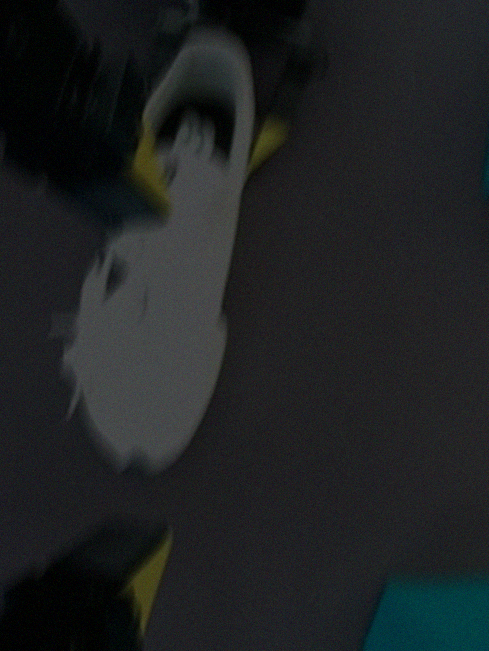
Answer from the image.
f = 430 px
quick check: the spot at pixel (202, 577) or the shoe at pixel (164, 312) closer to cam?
the shoe at pixel (164, 312)
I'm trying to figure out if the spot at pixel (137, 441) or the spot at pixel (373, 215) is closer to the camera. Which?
the spot at pixel (137, 441)
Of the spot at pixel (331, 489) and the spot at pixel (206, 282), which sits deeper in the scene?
the spot at pixel (331, 489)
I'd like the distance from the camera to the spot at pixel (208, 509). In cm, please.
32.8 centimetres
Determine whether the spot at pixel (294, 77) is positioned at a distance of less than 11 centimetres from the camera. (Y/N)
N
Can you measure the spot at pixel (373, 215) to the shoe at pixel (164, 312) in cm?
20.6 centimetres
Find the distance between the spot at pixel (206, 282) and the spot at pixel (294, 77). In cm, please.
17.3 centimetres
